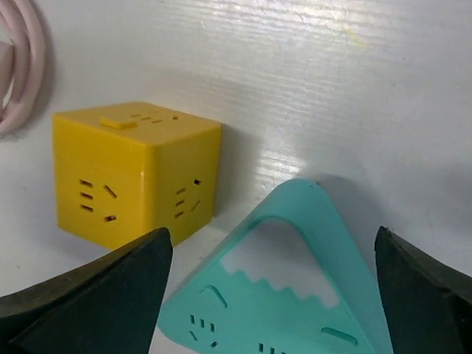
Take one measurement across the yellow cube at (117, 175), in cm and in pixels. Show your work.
Physical size ≈ 7.8 cm
Edges: (56, 179), (217, 169)
Apparent size = √((217 − 56)² + (179 − 169)²) = 161 px
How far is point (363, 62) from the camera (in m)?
0.176
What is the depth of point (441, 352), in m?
0.086
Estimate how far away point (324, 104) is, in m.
0.188
